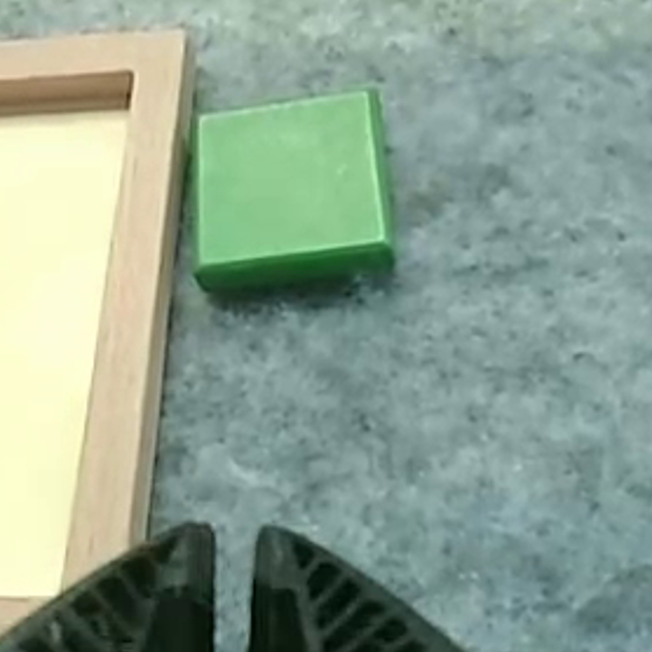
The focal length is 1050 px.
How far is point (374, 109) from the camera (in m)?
0.19
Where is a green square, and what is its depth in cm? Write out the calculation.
Position in the image: (291, 177)
Edges: (195, 204), (388, 178)
Size in the image = √((388 - 195)² + (204 - 178)²) = 195 px
Physical size ≈ 3.4 cm
Distance = focal length × physical size / size in the image = 1050 × 3.4 / 195 = 18.3 cm
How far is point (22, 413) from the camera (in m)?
0.18
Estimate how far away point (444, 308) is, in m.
0.18
